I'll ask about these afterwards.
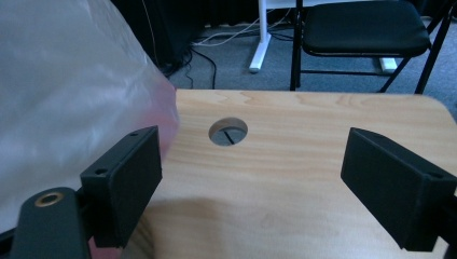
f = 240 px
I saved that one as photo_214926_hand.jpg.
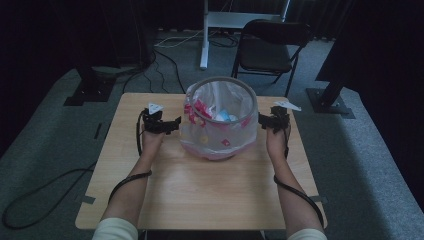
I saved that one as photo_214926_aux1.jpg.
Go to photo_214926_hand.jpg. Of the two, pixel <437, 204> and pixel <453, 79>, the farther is pixel <453, 79>.
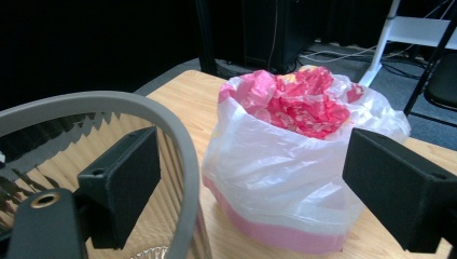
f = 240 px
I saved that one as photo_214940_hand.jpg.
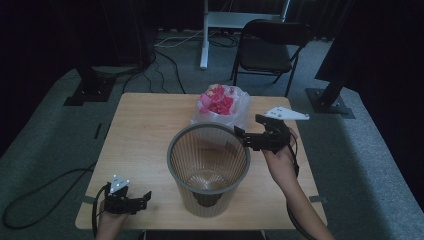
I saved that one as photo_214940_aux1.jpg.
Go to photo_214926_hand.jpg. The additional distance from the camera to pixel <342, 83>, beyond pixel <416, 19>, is 49.0 centimeters.
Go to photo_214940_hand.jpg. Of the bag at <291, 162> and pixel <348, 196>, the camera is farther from pixel <348, 196>.
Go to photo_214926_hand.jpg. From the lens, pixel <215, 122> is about 31.2 centimeters away.
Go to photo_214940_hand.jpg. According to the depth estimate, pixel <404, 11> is 154.4 centimeters from the camera.
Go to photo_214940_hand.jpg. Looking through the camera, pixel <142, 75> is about 157.8 centimeters away.
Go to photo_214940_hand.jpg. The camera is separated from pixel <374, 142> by 8.1 centimeters.
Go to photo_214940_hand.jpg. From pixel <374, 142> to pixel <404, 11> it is 200.4 centimeters.
